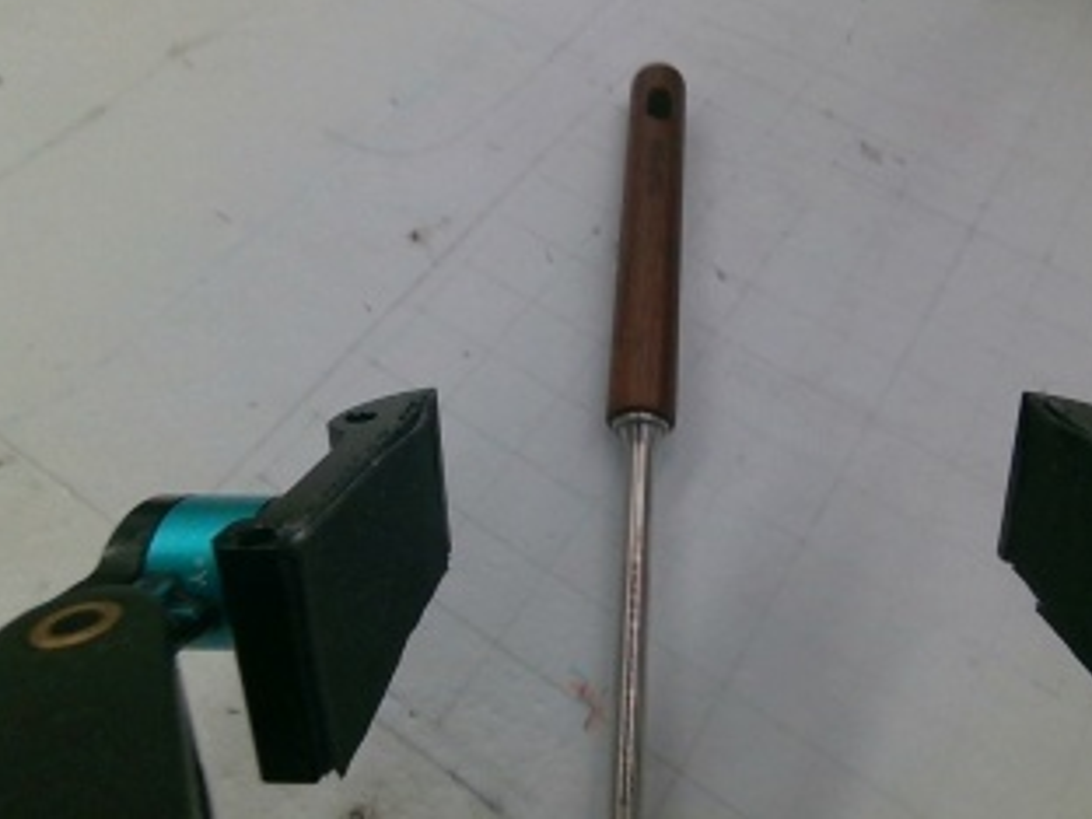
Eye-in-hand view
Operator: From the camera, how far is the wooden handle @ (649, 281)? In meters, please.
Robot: ~0.200 m
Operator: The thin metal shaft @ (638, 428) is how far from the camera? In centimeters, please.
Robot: ~18.4 cm
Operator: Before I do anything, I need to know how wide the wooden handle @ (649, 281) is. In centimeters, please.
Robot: ~1.5 cm
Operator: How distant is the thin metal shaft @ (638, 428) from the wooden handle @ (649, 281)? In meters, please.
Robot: ~0.041 m
